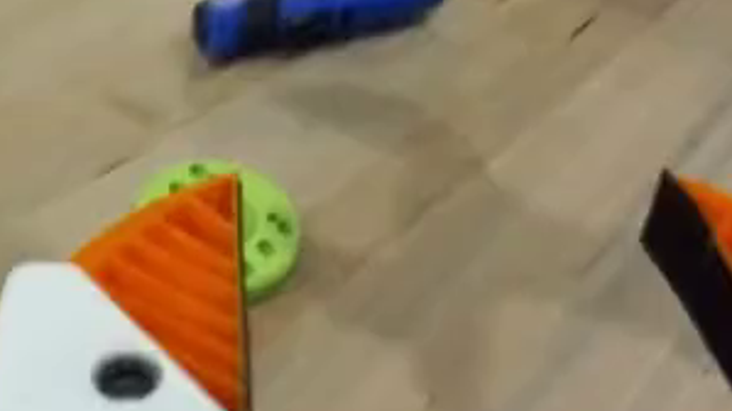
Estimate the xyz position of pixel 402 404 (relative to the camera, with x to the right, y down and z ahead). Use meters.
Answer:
(0.017, 0.097, 0.450)

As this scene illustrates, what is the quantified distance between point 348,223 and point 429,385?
10.6 cm

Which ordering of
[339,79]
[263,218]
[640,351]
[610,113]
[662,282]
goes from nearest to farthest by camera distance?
[263,218] < [640,351] < [662,282] < [339,79] < [610,113]

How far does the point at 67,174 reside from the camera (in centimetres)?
48.1

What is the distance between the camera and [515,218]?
0.562 m

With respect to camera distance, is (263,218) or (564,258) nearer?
(263,218)

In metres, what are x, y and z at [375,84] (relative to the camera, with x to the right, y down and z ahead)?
(0.006, -0.083, 0.614)

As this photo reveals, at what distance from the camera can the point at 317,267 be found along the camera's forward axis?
0.491m

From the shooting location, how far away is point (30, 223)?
45.3 cm

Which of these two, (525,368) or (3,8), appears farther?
(3,8)

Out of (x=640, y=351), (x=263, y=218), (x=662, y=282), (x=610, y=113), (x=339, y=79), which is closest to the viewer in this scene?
(x=263, y=218)

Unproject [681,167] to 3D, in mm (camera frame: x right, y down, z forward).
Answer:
(212, -27, 644)

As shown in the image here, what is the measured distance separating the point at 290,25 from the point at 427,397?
0.865ft

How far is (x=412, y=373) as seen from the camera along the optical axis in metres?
0.465

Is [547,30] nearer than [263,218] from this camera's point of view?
No

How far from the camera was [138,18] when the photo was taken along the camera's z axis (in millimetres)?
590

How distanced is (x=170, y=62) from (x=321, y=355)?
0.756 feet

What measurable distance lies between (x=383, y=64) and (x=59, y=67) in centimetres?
22.4

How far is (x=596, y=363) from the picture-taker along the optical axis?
0.505 m

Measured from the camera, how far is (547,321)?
20.26 inches

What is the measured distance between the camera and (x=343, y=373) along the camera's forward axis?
0.452 m

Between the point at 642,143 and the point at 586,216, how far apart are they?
0.101 meters

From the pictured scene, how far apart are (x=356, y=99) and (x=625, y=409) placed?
248mm
